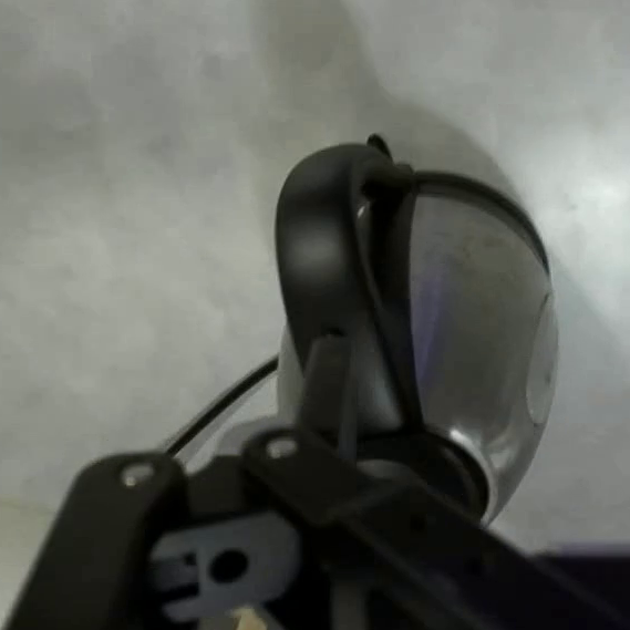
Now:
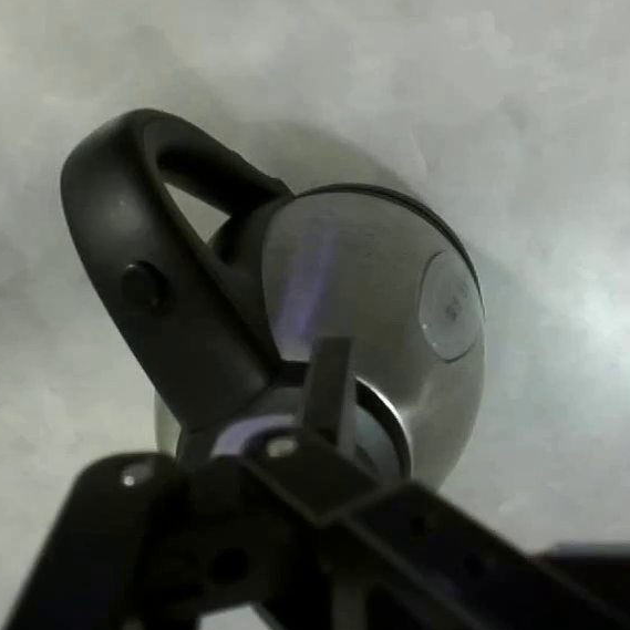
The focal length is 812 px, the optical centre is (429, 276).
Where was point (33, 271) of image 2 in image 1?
[105, 127]
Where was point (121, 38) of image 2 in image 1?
out of view
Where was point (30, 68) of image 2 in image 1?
out of view
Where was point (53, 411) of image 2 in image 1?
[98, 252]
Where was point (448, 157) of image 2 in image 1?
[520, 139]
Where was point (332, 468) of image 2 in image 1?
on the gripper
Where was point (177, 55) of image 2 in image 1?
out of view
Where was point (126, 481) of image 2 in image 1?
on the gripper
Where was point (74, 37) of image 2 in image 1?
out of view
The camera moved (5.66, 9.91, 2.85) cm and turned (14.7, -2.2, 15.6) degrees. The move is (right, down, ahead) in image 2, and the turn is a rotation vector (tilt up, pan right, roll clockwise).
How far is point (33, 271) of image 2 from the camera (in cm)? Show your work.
Same point in image 1: (105, 127)
Lens distortion: small
With the camera's turn undone = (105, 127) rotated by (-14.7, 2.2, -15.6) degrees = (141, 422)
Disparity in y = 422 − 271 = 151 px
Pixels from centre = 422 − 276 = 146 px
Depth = (focal length × move down − pixels from centre × move ahead) ÷ disparity = (812 × 9.91 − 146 × 2.85) ÷ 151 = (8046.92 − 416.1) ÷ 151 = 7630.82 ÷ 151 = 50.5 cm
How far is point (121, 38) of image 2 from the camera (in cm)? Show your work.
Same point in image 1: out of view, so can't triangulate
Estimated depth ≈ 47.0 cm
